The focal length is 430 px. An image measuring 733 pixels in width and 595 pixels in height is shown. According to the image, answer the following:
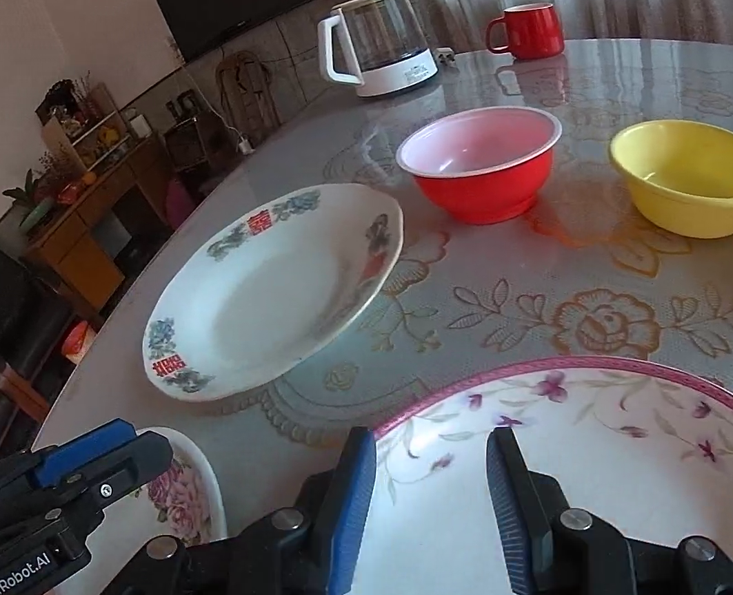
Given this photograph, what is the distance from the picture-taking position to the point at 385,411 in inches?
8.03

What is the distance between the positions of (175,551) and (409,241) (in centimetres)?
25.7

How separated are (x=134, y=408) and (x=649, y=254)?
37.5cm

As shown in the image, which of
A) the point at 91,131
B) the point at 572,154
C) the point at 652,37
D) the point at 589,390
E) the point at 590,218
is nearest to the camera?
the point at 589,390

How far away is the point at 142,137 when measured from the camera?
2.61m

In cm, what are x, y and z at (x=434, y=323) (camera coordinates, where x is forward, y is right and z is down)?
(23.3, 3.8, 1.4)

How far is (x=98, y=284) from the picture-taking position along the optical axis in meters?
2.31

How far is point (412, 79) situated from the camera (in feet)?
1.86

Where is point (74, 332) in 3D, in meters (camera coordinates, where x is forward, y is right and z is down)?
(2.000, -1.687, 0.160)

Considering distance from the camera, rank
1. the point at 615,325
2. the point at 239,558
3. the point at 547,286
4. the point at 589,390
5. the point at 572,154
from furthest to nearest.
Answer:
1. the point at 572,154
2. the point at 547,286
3. the point at 615,325
4. the point at 589,390
5. the point at 239,558

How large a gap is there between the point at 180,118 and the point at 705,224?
2.86m

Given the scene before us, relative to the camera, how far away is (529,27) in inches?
20.15

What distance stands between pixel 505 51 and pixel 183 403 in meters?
0.66

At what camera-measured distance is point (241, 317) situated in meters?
0.30

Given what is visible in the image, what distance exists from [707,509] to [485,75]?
59.9 cm

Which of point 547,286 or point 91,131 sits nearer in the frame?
point 547,286

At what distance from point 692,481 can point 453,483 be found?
0.315ft

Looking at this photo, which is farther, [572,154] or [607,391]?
[572,154]

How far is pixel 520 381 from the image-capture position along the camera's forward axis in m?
0.16

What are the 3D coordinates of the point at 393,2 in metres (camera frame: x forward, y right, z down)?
(0.513, 0.021, -0.435)

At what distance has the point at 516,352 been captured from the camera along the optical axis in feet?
0.65

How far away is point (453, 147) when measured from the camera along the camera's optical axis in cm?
31.0

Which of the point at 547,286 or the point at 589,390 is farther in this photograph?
the point at 547,286
